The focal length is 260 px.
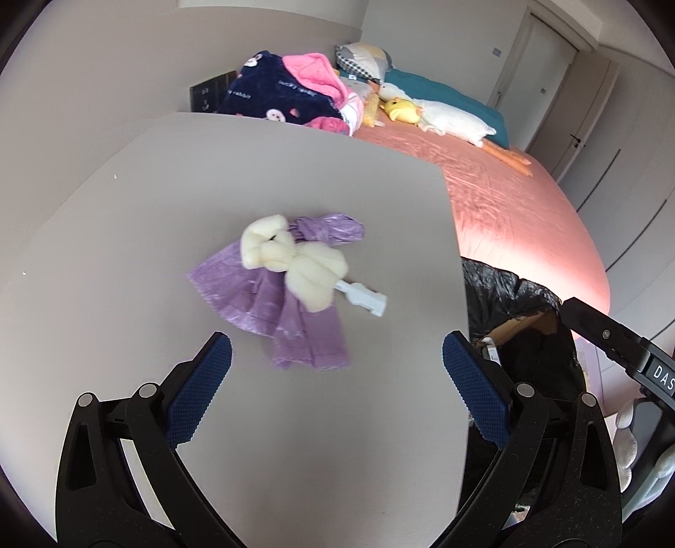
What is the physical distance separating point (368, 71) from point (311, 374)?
1.808m

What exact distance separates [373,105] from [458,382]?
4.798 feet

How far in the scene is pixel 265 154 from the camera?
0.296m

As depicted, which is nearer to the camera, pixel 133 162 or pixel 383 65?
pixel 133 162

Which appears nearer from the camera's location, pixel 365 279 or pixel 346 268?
pixel 346 268

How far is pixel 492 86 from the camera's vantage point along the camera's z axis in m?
1.987

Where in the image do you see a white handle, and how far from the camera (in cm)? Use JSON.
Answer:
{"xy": [363, 298], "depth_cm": 18.9}

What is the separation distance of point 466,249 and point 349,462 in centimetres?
85.7

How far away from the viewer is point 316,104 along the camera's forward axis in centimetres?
45.7

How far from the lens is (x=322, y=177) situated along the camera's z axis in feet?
0.934

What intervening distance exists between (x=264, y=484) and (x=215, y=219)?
21.6 cm

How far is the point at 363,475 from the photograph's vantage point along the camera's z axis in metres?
0.122

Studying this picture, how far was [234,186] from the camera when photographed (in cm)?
25.0

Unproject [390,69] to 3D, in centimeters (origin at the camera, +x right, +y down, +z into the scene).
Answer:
(38.8, -149.3, 150.9)

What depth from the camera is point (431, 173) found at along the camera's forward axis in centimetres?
35.0

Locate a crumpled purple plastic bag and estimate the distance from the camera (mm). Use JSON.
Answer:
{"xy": [262, 291], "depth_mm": 167}

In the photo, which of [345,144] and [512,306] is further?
[512,306]

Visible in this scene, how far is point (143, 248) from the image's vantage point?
18.3cm

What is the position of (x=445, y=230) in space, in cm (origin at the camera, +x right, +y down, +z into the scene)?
(12.0, -4.3, 27.5)
